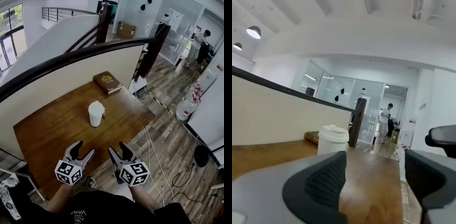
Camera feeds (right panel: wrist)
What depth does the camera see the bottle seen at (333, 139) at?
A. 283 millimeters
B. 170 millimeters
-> A.
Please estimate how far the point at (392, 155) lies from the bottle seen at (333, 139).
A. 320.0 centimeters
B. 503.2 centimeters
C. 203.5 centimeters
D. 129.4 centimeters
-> A.
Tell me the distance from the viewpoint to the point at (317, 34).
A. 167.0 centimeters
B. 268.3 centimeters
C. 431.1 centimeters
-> B.
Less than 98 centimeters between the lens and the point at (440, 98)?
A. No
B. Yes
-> A.
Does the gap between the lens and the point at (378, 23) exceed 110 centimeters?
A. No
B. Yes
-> B.
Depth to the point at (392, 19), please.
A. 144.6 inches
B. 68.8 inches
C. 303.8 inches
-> B.
